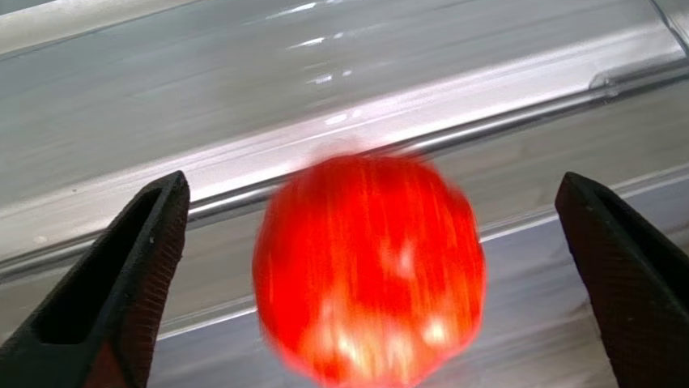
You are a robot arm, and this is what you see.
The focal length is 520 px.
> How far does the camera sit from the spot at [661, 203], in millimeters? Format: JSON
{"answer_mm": 297}
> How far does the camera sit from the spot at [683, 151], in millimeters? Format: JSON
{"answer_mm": 301}
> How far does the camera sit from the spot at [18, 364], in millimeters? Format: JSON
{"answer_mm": 70}
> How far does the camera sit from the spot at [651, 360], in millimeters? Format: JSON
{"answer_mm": 86}
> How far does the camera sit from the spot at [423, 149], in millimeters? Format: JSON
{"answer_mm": 311}
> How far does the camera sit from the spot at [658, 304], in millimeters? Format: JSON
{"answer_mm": 86}
